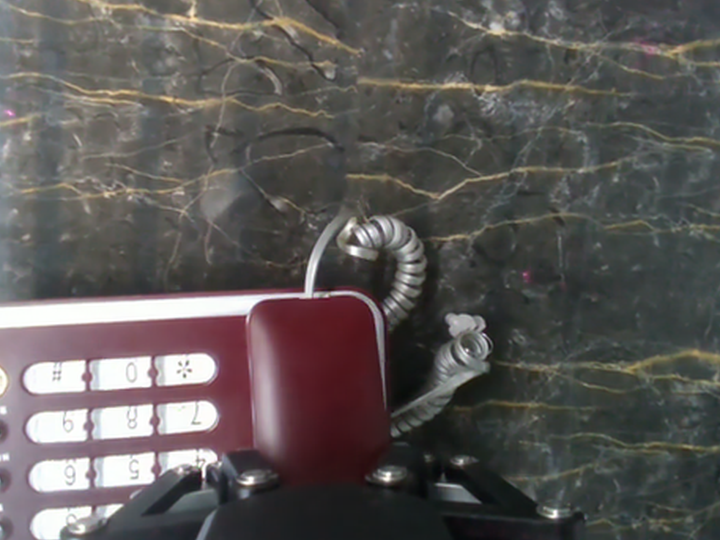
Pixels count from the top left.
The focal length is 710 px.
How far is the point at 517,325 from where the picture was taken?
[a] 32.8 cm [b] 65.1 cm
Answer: a
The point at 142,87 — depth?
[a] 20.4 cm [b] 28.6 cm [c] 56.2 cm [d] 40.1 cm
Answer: b
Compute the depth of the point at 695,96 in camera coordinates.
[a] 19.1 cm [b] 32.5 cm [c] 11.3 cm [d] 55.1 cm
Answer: b
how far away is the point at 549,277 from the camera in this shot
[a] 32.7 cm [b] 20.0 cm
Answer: a
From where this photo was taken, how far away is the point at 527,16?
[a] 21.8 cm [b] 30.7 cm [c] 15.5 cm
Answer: b
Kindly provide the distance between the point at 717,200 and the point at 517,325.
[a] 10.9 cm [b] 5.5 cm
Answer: a
